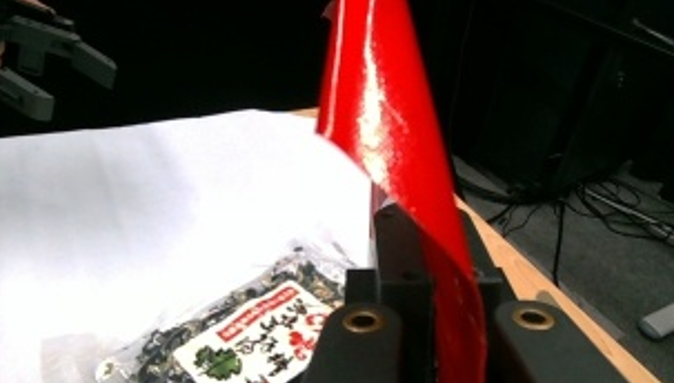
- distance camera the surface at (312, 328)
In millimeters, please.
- 392 millimeters
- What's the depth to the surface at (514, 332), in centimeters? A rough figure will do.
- 6 centimeters
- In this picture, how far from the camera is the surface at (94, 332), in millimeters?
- 392 millimeters
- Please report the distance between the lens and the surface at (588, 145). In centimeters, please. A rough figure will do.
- 166 centimeters
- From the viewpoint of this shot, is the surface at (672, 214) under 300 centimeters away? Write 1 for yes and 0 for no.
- 1
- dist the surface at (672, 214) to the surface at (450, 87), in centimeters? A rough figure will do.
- 107 centimeters
